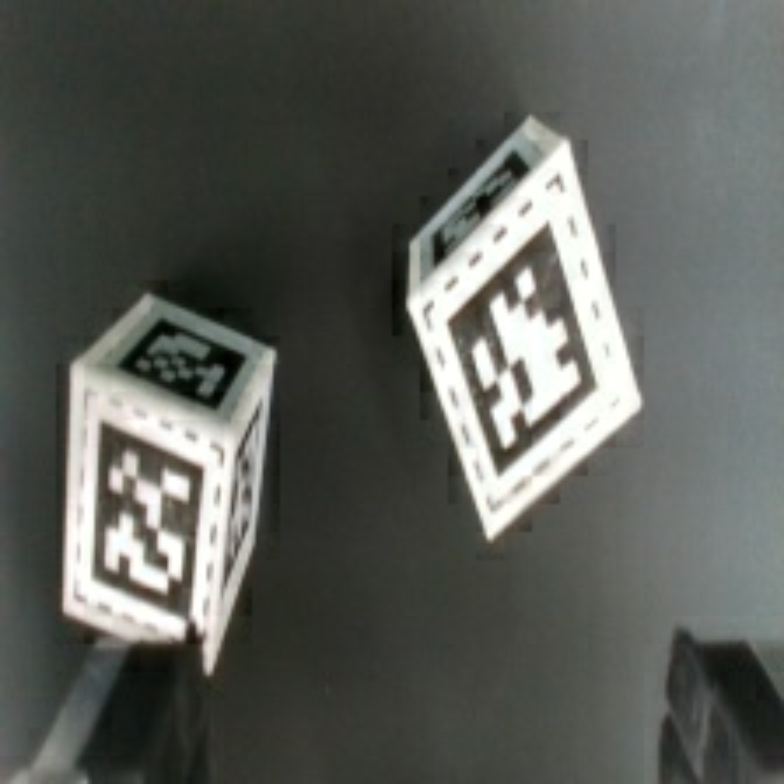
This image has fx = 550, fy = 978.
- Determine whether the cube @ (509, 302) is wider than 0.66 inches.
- yes
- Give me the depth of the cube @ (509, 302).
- 3.8 inches
